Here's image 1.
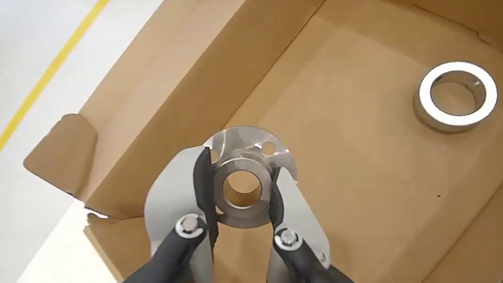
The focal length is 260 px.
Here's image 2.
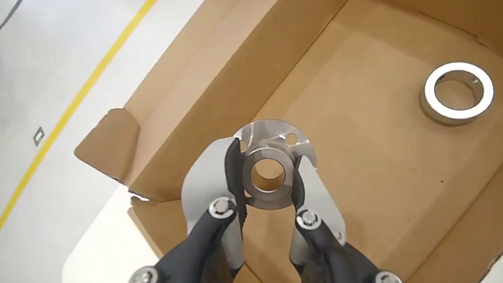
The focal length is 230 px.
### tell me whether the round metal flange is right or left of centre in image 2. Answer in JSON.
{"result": "right"}

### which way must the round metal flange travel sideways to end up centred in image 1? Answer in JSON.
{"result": "left"}

